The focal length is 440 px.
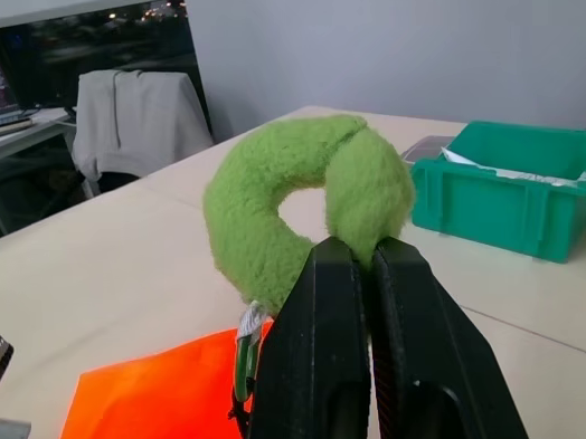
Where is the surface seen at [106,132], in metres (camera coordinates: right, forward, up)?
(-0.571, 1.387, 0.268)

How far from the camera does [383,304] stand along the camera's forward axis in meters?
0.073

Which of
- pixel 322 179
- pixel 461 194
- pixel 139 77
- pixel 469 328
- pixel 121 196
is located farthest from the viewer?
pixel 139 77

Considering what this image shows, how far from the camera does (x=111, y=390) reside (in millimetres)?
306

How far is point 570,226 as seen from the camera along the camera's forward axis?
344mm

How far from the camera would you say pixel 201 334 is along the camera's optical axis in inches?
14.08

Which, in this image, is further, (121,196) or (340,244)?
(121,196)

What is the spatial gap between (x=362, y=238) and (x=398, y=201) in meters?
0.011

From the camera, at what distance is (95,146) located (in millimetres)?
1413

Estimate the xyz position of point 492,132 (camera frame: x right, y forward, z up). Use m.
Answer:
(0.215, 0.469, 0.094)

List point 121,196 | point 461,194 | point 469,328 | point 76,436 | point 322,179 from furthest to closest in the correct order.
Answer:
point 121,196 > point 461,194 > point 76,436 > point 322,179 > point 469,328

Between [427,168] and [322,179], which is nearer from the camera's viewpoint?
[322,179]

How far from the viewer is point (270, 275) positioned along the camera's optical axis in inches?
3.79

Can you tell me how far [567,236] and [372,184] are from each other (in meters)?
0.329

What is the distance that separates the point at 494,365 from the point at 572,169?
0.446 meters

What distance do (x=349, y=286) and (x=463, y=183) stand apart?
1.153ft

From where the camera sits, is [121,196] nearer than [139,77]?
Yes

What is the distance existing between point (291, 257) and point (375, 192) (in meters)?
0.023

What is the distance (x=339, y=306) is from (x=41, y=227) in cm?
65.2

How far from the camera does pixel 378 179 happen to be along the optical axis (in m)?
0.093

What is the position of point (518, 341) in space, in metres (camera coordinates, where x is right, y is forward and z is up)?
(0.155, 0.297, -0.084)

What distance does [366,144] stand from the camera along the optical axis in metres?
0.100

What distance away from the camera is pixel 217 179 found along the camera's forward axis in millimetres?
114
